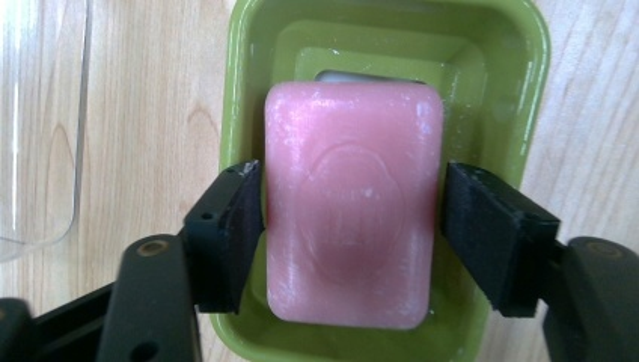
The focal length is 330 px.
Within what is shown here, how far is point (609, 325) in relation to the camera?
0.153 feet

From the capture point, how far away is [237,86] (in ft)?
0.323

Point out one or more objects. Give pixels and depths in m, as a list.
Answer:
- pink soap bar (351,204): 0.082 m
- green soap dish (520,91): 0.094 m

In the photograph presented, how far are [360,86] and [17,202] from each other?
0.172 m

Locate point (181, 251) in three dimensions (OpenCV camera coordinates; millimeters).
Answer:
(-28, 14, 67)

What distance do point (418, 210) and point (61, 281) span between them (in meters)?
0.175

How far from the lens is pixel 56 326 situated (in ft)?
0.190

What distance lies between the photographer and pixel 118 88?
140 mm

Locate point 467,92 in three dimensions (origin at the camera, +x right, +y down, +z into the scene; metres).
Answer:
(0.052, -0.031, 0.114)

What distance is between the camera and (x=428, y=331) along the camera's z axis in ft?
0.387

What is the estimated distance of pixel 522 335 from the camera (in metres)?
0.143

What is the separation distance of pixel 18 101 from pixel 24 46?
24 millimetres

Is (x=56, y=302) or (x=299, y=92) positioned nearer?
(x=299, y=92)

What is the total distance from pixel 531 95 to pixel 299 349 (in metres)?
0.110

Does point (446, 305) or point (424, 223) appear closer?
point (424, 223)

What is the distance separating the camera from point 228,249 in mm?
70

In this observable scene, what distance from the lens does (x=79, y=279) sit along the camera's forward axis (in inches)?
6.21

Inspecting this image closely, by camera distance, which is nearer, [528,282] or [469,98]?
[528,282]
